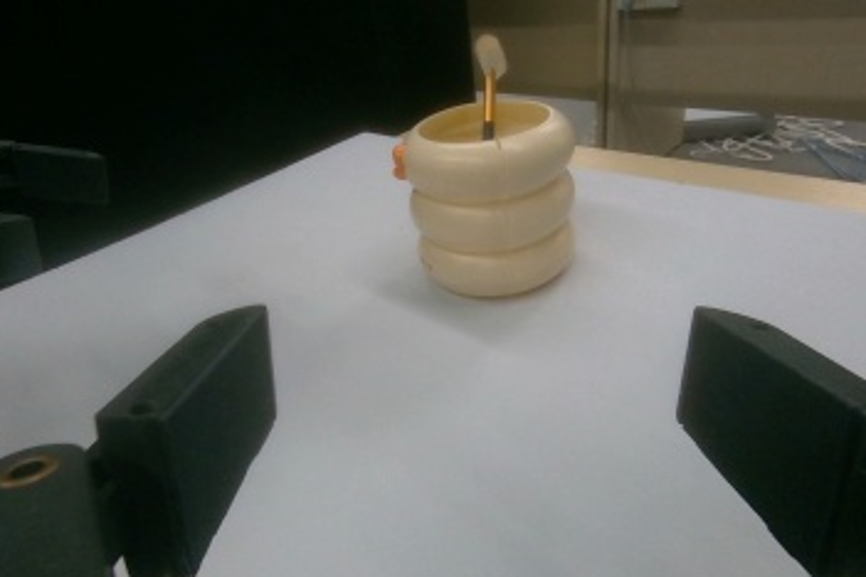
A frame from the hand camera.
Q: How wide does the hand have to open to take the pot in cm?
A: about 9.8 cm
Q: distance camera the pot
Report lengths in cm.
A: about 29.6 cm
